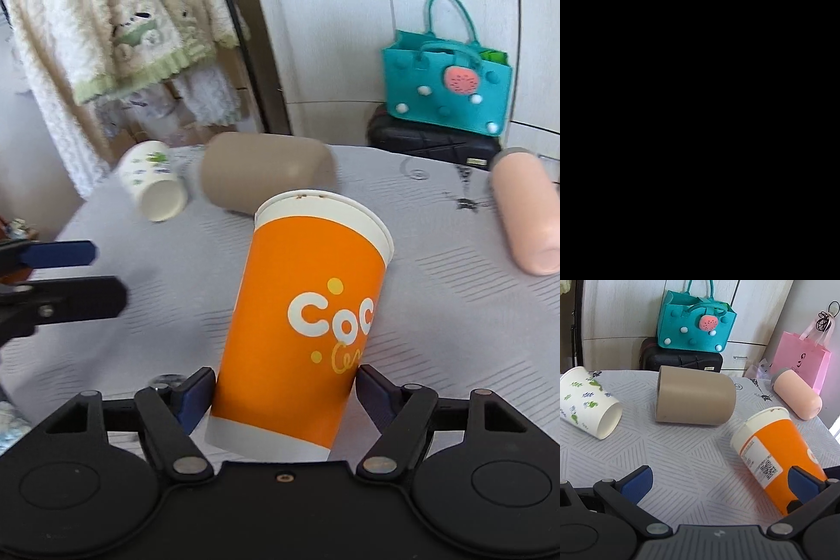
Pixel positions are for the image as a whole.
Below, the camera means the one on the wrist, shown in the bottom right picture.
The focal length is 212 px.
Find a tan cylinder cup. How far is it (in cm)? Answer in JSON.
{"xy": [693, 399], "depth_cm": 26.8}
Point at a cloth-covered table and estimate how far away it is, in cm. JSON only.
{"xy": [673, 447], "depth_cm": 27.0}
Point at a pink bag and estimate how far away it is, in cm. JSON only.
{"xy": [801, 362], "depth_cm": 96.1}
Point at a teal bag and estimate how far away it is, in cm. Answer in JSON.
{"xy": [696, 322], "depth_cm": 75.9}
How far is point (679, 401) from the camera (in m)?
0.26
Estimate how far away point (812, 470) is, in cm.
20.8
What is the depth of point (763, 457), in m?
0.23
